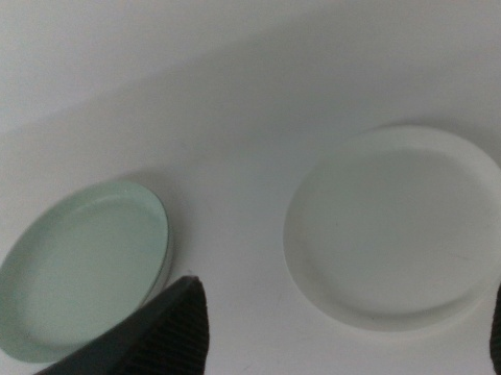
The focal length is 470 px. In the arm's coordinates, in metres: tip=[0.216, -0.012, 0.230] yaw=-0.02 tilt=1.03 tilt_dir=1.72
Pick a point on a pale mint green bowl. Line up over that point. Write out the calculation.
Pale mint green bowl: at (86, 266)
Spot straight below the gripper: below the image
Error right in the image ≈ -0.311 m
Error up in the image ≈ 0.174 m
Image right, in the arm's axes = (cos(yaw), sin(yaw)) = (cos(-0.02), sin(-0.02)) = (1.000, -0.020)
Image up, in the arm's axes = (-sin(yaw), cos(yaw)) = (0.020, 1.000)
Move = error right × image right + error up × image up = -0.311 × (1.000, -0.020) + 0.174 × (0.020, 1.000) = (-0.308, 0.180) m
Goal = tip + move = (0.216, -0.012) + (-0.308, 0.180) = (-0.092, 0.168) m
Distance to move = √((-0.308)² + 0.180²) = 0.357 m
Already lined up (within 0.02 m)? 0.357 ≥ 0.02, so no
